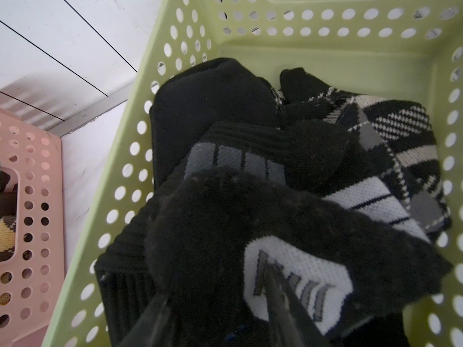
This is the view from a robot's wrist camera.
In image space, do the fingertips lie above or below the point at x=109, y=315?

above

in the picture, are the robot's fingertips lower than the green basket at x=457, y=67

yes

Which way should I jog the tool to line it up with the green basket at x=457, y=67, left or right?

right

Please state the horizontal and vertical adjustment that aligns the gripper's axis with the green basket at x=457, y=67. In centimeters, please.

15.8 centimeters to the right, then 7.7 centimeters up

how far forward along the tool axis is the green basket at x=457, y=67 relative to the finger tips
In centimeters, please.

9.2 centimeters

